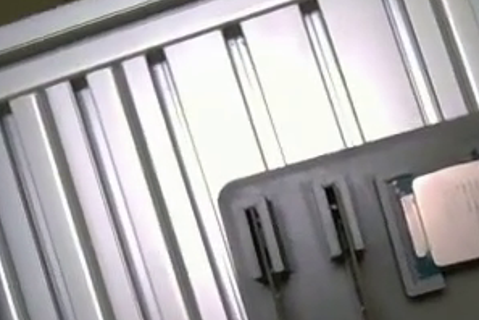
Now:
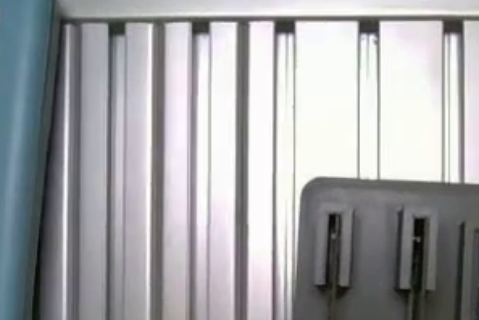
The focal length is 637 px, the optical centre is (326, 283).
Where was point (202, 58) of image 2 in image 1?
[89, 110]
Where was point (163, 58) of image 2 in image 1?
[54, 121]
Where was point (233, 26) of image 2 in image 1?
[107, 72]
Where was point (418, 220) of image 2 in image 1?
[328, 189]
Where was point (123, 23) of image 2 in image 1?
[6, 102]
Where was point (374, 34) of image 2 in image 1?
[240, 36]
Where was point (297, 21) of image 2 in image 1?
[165, 48]
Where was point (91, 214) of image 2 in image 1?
[32, 285]
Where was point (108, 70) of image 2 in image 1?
[7, 148]
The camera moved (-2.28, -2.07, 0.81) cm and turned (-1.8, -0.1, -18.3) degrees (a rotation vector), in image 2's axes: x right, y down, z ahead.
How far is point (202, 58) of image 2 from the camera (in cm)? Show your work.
Same point in image 1: (89, 110)
Lens distortion: small
Without the rotation = (89, 110) rotated by (1.8, 0.1, 18.3) degrees = (158, 22)
Parallax in x = 158 - 202 = -44 px
Pixels from centre = 158 - 326 = -168 px
Depth = (focal length · move right - pixels from centre · move ahead) / parallax = (637 · (-2.28) - (-168) · 0.81) / (-44) = (-1452.36 - (-136.08)) / (-44) = -1316.28 / (-44) = 29.9 cm
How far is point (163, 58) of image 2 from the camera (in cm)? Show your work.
Same point in image 1: (54, 121)
Lens distortion: small
Without the rotation = (54, 121) rotated by (1.8, 0.1, 18.3) degrees = (121, 22)
Parallax in x = 121 - 163 = -42 px
Pixels from centre = 121 - 326 = -205 px
Depth = (focal length · move right - pixels from centre · move ahead) / parallax = (637 · (-2.28) - (-205) · 0.81) / (-42) = (-1452.36 - (-166.05)) / (-42) = -1286.31 / (-42) = 30.6 cm
